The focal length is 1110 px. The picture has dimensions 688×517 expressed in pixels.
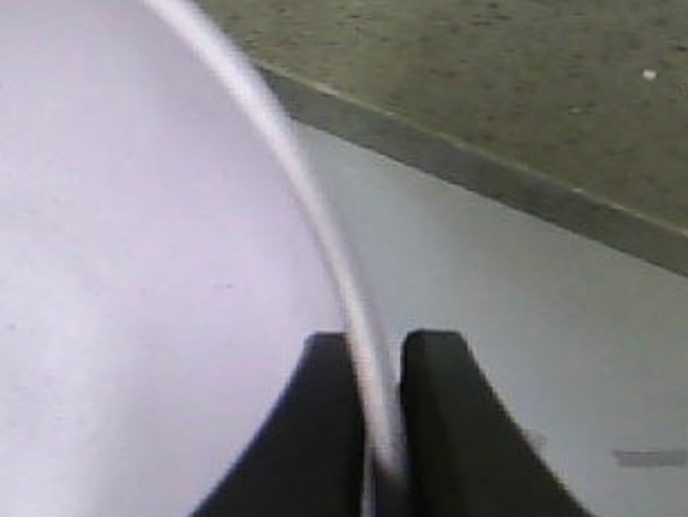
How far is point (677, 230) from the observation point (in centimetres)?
40.1

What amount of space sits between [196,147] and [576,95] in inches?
11.65

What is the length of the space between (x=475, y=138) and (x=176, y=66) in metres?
0.289

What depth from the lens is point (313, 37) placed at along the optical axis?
1.409ft

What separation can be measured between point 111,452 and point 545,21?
0.313m

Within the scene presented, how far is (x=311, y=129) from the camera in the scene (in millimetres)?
459

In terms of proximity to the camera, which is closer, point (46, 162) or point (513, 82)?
point (46, 162)

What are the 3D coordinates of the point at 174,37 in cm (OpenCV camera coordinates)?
(-2.0, -2.6, 13.1)

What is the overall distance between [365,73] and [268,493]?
13.72 inches

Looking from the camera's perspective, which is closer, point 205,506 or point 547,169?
point 205,506

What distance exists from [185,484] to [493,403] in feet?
0.208

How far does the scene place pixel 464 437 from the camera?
3.71 inches

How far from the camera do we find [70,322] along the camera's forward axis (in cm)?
15.8

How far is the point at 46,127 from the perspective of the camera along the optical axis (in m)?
0.149

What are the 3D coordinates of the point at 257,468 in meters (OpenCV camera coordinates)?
(-0.007, 0.016, 0.090)

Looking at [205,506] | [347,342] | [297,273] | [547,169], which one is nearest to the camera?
[205,506]

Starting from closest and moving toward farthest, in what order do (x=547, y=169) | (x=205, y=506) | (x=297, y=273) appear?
(x=205, y=506), (x=297, y=273), (x=547, y=169)

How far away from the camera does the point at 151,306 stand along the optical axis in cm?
15.3

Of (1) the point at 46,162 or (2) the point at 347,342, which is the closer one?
(2) the point at 347,342

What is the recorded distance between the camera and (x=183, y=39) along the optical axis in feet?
0.396

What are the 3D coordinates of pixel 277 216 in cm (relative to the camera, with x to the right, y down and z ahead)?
(-0.8, -0.5, 13.7)

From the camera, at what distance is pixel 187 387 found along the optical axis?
0.151 meters

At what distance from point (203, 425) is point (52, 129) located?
0.044 metres
